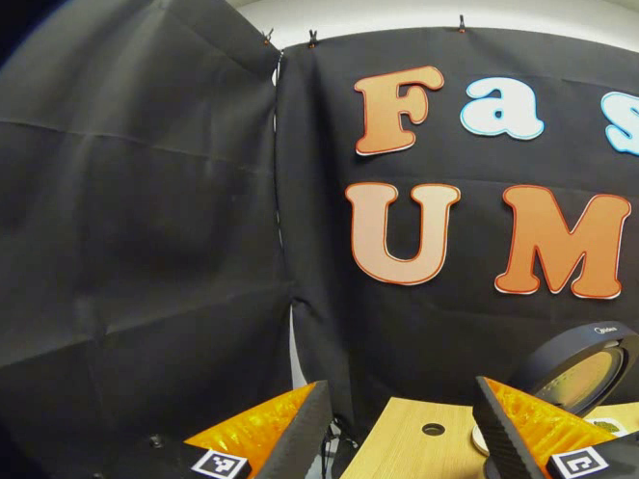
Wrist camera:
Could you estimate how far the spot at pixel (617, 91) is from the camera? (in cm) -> 46.5
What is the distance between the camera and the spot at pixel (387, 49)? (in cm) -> 84.0
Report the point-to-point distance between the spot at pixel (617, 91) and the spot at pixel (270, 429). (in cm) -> 108.9
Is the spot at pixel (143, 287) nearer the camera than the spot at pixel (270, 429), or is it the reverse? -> spot at pixel (270, 429)
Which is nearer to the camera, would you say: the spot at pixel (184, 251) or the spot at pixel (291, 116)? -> spot at pixel (184, 251)
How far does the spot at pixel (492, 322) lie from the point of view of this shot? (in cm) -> 68.2
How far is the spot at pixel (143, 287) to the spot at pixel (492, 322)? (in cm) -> 83.1
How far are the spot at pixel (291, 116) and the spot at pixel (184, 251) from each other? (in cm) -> 64.0
